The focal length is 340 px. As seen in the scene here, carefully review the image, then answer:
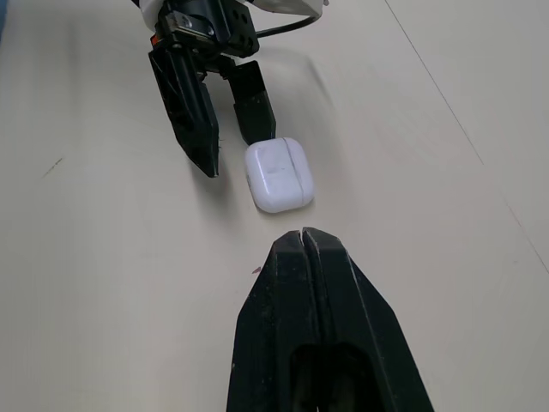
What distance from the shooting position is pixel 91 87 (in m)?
0.281

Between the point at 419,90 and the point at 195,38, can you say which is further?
the point at 419,90

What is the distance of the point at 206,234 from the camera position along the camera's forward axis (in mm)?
245

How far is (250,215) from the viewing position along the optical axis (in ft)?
0.845

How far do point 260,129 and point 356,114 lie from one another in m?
0.111

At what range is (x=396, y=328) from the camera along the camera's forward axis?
0.206ft

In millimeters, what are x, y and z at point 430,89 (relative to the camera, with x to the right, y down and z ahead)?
(169, -129, 365)

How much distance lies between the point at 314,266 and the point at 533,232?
32.8 cm

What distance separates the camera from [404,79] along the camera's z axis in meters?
0.364

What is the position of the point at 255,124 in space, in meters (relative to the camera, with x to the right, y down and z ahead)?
(-0.017, -0.067, 0.271)

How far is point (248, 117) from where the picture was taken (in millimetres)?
272

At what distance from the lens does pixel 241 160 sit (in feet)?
0.911

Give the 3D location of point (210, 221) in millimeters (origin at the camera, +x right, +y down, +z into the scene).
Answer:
(-49, 10, 250)

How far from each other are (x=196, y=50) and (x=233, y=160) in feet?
0.300

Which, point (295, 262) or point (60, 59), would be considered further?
point (60, 59)

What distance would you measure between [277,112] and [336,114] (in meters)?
0.059

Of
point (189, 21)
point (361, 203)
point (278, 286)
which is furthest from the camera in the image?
point (361, 203)

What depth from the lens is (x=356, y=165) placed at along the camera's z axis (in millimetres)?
300

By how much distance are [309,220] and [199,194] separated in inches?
3.43

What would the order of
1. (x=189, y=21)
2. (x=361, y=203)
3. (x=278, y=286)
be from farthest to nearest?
(x=361, y=203) → (x=189, y=21) → (x=278, y=286)

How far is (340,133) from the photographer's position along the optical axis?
1.025ft

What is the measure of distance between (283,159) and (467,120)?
22.6 centimetres

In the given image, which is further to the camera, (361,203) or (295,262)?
(361,203)
